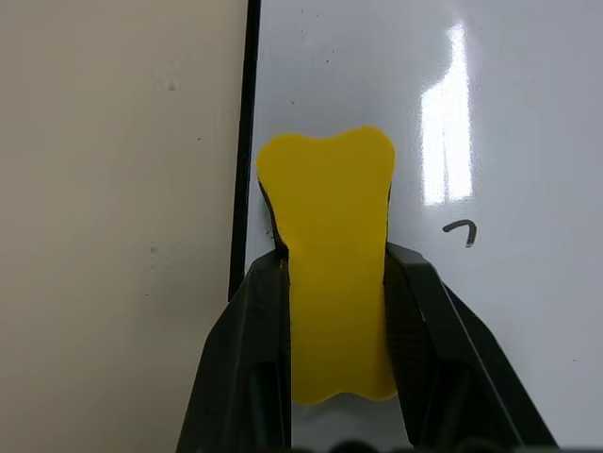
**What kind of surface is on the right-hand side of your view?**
A glossy white surface, like a whiteboard

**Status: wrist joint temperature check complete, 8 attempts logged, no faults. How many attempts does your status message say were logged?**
8 attempts

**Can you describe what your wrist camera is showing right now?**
A yellow object with a wavy outline, probably a whiteboard eraser, sits between two dark gripper fingers. Behind it is a glossy white surface with a bright reflection and a small dark curved mark, bordered by a black strip. To the left of the strip is a plain beige area.

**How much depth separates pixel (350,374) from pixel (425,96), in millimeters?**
Roughly 29 mm farther from the camera.

